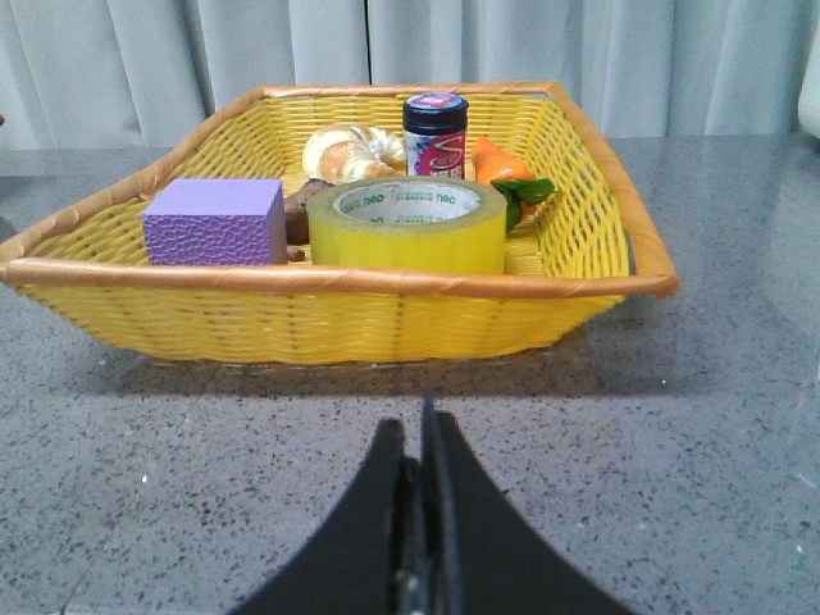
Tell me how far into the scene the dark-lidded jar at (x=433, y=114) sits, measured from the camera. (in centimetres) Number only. 44.8
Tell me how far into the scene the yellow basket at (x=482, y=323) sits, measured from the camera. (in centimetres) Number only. 27.7
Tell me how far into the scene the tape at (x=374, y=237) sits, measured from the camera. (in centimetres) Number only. 30.5
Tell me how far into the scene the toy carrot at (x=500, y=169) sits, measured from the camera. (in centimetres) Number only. 45.7
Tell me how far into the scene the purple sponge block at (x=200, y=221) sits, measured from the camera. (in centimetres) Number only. 30.9
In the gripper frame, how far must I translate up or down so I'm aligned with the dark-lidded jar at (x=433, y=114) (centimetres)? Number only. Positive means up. +3.2
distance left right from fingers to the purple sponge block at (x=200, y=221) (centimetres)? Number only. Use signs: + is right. -10.5
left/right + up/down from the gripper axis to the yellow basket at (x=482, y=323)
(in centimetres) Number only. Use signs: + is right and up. +2.9, -3.9
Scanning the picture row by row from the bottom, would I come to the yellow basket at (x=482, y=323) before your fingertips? no
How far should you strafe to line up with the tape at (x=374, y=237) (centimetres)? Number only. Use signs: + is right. -2.0
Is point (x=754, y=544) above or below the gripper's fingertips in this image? below
